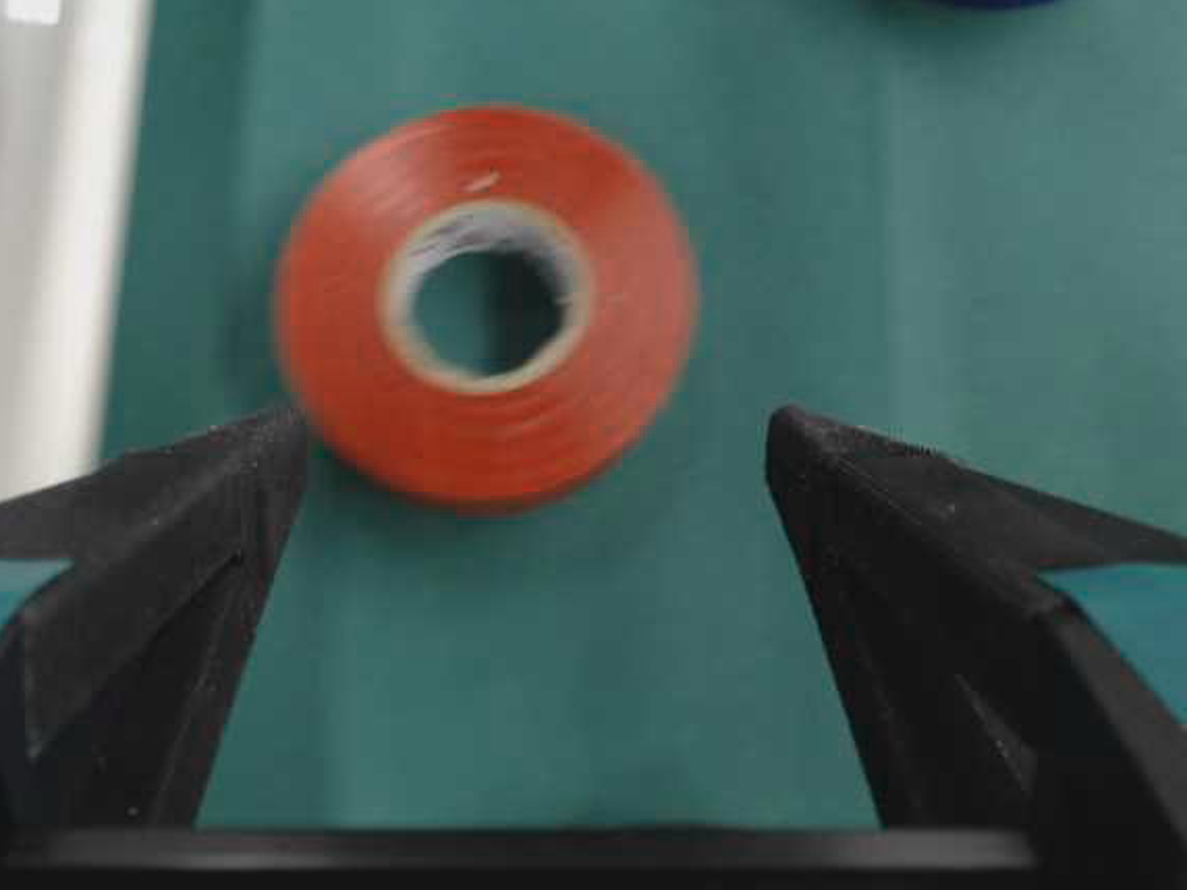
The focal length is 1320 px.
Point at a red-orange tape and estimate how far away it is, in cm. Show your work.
Pixel: (636, 308)
Opposite edges: (277, 306), (696, 306)
Span in the image = 696 - 277 = 419 px
Real span ≈ 7.5 cm
Depth = focal length * real span / span in the image = 1320 * 7.5 / 419 = 23.6 cm
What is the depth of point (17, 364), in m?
0.25
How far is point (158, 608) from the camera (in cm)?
12.1
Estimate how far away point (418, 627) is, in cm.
23.9
